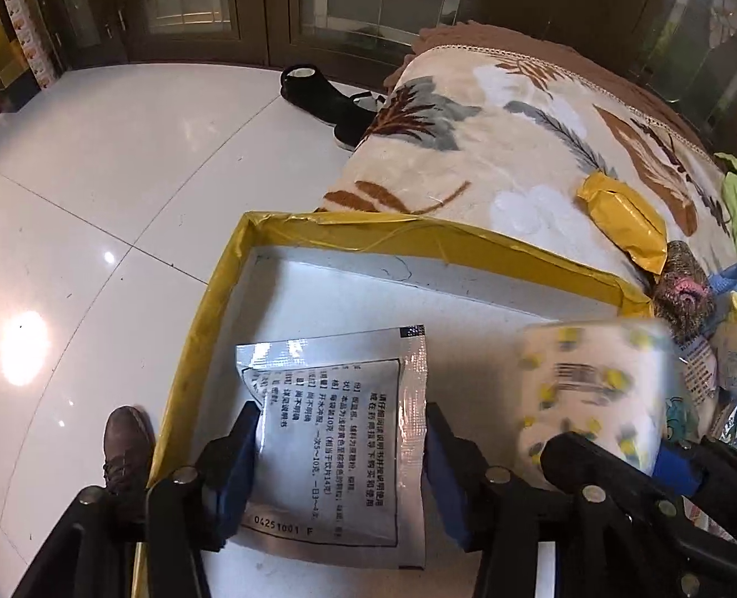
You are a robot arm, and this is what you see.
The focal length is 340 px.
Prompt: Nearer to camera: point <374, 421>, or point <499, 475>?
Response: point <499, 475>

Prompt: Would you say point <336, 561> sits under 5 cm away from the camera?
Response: No.

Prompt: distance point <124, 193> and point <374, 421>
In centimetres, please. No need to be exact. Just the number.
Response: 89

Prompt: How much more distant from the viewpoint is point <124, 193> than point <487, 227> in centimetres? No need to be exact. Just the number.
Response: 50

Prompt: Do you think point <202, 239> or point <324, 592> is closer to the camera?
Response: point <324, 592>

